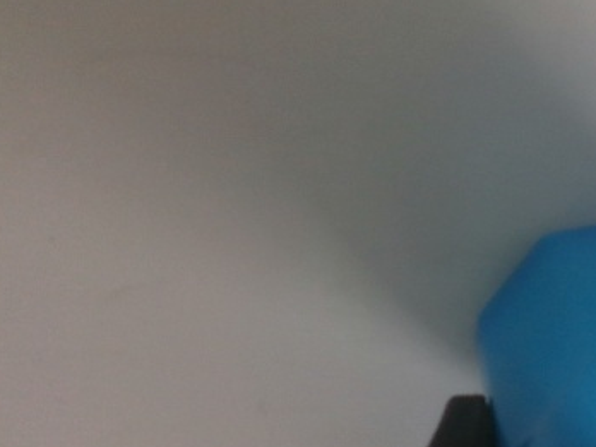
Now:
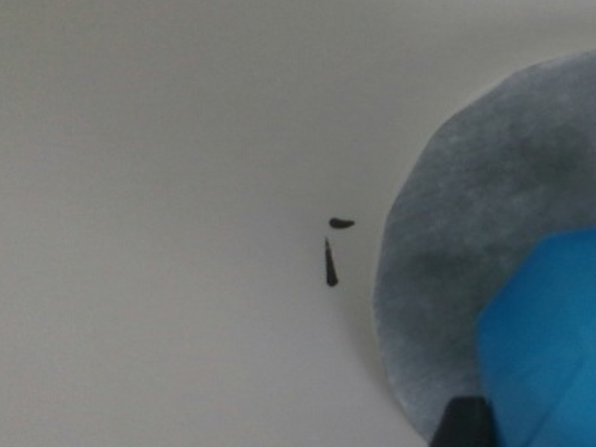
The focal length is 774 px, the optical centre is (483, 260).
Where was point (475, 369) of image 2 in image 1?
moved
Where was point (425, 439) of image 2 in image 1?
on the gripper
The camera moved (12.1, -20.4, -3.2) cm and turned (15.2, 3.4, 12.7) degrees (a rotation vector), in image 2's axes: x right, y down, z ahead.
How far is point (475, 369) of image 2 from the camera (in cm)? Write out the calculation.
In image 1: it moved, so can't triangulate
Estimated depth ≈ 13.6 cm
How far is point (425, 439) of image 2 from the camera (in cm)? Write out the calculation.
In image 1: it moves with the camera, so can't triangulate
Estimated depth ≈ 10.2 cm
